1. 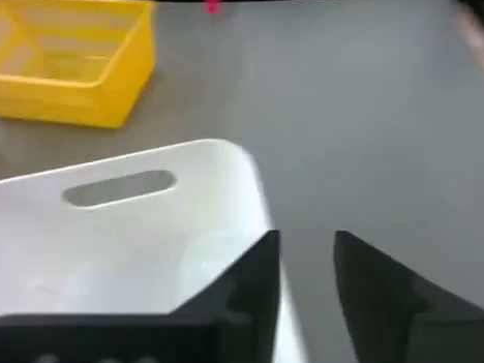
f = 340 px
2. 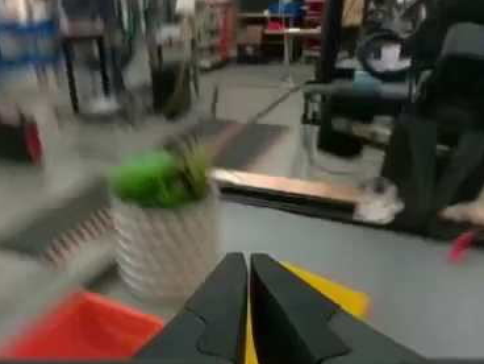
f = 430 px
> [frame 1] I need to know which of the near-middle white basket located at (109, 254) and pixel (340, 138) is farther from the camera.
pixel (340, 138)
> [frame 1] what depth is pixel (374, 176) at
23.9 centimeters
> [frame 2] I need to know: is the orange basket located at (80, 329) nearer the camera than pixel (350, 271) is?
yes
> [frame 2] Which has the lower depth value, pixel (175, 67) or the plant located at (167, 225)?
the plant located at (167, 225)
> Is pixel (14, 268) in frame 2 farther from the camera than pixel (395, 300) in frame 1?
yes
